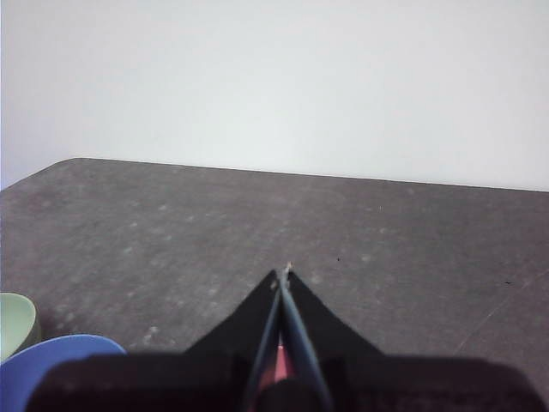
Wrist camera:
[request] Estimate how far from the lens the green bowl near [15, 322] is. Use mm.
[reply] 437
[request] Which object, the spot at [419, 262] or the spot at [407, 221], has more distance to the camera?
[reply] spot at [407, 221]
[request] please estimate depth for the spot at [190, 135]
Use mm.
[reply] 876
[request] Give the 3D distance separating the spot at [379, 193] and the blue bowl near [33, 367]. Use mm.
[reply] 592
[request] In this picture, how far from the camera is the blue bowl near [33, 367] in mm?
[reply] 361
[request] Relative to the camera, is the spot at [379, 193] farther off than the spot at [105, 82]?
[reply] nope
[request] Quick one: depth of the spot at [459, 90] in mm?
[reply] 678
